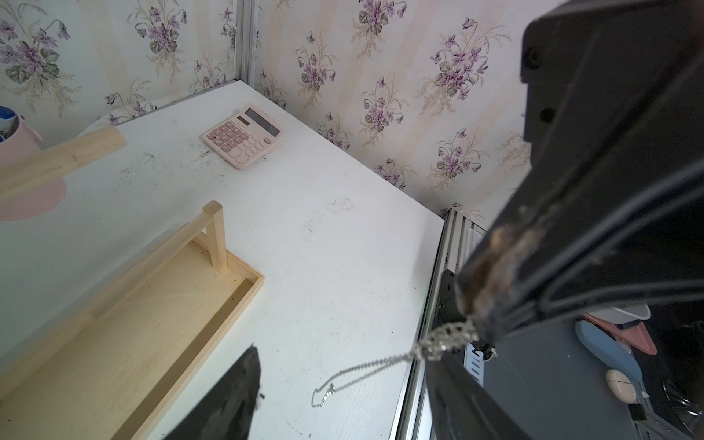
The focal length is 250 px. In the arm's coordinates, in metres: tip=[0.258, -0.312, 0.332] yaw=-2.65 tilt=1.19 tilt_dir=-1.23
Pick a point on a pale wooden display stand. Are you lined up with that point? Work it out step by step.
Pale wooden display stand: at (96, 384)
Where the gripper would land if lowered straight down: (263, 414)
Offset right in the image ~ -0.194 m
Offset up in the image ~ 0.022 m
Image right, in the arm's axes = (cos(yaw), sin(yaw)) = (cos(-2.65), sin(-2.65)) = (-0.882, -0.472)
Image up, in the arm's axes = (-sin(yaw), cos(yaw)) = (0.472, -0.882)
Move = offset right * image right + offset up * image up = -0.194 * (-0.882, -0.472) + 0.022 * (0.472, -0.882) = (0.181, 0.072) m
New position = tip + move = (0.258, -0.312) + (0.181, 0.072) = (0.439, -0.240) m
Distance to move = sqrt(0.181**2 + 0.072**2) = 0.195 m
Lined up (within 0.02 m)? 0.195 >= 0.02, so no
